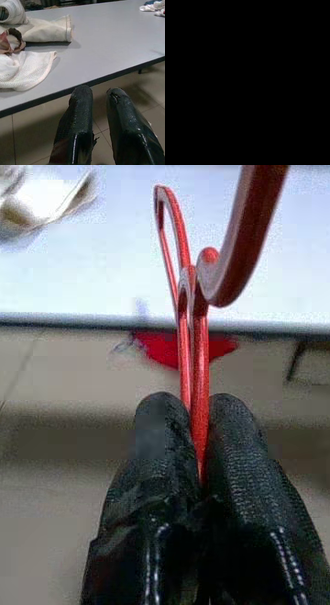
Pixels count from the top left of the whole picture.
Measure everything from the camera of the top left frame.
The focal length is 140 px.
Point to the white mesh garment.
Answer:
(14,68)

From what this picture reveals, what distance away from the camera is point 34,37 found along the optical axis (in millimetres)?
374

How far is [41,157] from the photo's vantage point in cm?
83.4

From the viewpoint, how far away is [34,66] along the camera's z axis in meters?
0.299

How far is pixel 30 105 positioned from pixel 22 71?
0.080 meters

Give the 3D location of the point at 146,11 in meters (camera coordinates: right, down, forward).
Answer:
(0.324, -0.361, 0.701)

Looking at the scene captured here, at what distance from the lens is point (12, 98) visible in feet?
0.802

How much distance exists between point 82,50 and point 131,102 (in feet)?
1.011

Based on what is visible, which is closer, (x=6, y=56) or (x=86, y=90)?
(x=86, y=90)

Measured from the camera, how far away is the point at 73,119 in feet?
0.206

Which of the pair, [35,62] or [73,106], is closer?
[73,106]

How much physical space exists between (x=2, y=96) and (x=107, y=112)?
22.4 cm

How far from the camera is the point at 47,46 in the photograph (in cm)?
39.0

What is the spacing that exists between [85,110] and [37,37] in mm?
354

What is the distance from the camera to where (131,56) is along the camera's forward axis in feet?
1.101

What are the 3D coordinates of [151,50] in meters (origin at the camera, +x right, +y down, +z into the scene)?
(0.179, -0.081, 0.357)

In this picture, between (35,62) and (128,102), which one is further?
(35,62)

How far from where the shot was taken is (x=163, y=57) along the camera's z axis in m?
0.336
